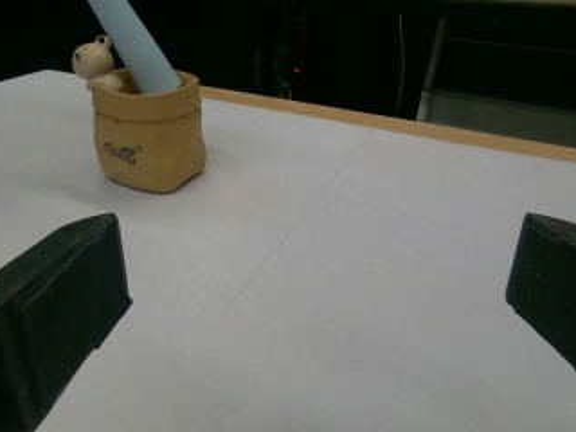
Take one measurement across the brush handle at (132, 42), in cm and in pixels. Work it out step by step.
Actual size ≈ 2.5 cm
Opposite edges: (117, 53), (147, 34)
Size in pixels = √((147 - 117)² + (53 - 34)²) = 36 px
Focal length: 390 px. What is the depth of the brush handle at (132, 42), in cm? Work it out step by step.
Depth = focal length × actual size / size in pixels = 390 × 2.5 / 36 = 27.1 cm
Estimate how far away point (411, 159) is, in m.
0.352
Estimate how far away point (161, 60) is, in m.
0.282
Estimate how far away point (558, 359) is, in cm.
17.9
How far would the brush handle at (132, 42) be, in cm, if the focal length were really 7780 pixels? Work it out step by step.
Depth = focal length × actual size / size in pixels = 7780 × 2.5 / 36 = 540.3 cm
